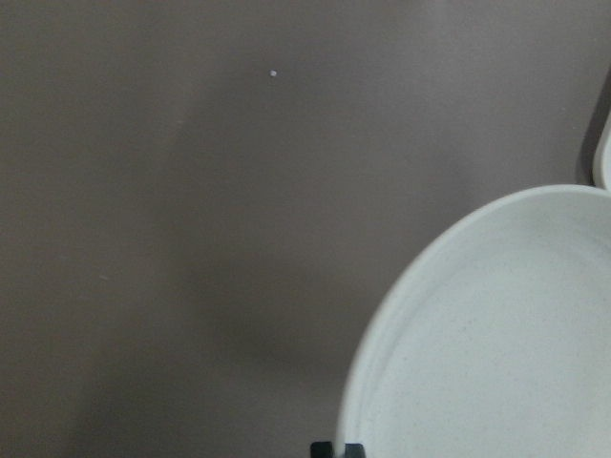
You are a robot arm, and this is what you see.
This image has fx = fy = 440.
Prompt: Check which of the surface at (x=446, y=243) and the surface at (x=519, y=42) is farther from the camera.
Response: the surface at (x=519, y=42)

